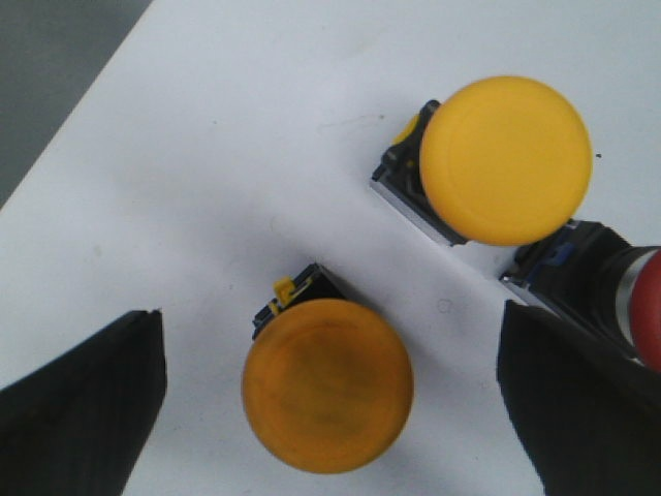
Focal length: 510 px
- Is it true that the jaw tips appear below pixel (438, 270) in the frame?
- yes
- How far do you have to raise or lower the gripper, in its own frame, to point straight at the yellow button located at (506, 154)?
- up: 4.7 cm
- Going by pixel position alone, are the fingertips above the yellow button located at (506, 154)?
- no
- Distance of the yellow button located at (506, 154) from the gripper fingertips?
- approximately 6.3 cm
